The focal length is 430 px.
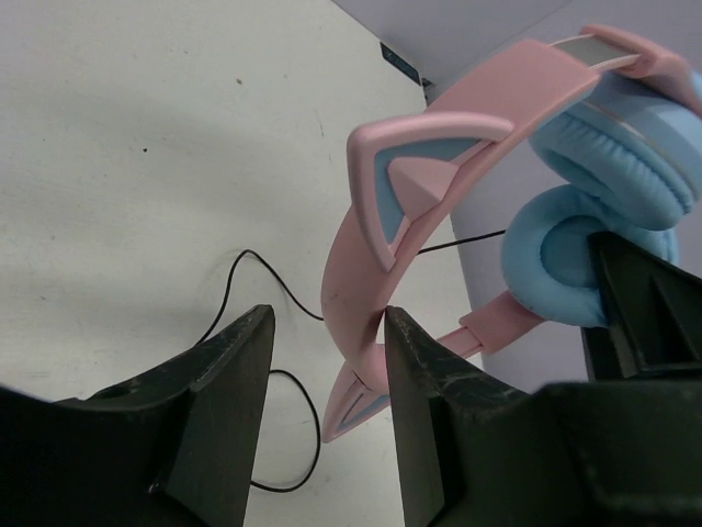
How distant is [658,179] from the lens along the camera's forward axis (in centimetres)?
17.4

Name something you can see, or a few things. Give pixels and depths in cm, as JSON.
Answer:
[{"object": "headband", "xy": [369, 287], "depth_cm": 13.8}, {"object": "cat ear", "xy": [411, 181], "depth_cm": 11.5}]

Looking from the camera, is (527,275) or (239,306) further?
(239,306)

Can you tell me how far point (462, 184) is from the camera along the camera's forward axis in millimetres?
116

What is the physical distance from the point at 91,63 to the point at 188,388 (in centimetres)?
33.1

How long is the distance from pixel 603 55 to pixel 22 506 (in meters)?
0.170

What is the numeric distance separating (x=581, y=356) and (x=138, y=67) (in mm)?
631

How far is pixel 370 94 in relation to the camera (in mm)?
603

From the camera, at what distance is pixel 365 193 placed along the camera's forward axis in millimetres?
109

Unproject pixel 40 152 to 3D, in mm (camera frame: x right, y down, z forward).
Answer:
(-194, -74, 272)

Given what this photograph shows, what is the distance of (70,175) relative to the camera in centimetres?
28.3

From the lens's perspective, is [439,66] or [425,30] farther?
[439,66]

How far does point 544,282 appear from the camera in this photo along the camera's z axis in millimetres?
233

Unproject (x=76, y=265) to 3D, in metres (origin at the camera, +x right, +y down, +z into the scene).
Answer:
(-0.169, -0.002, 0.270)

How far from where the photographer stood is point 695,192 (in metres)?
0.178

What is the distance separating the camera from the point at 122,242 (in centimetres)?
29.5

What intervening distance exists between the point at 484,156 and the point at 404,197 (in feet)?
0.077

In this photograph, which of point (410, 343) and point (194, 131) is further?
point (194, 131)
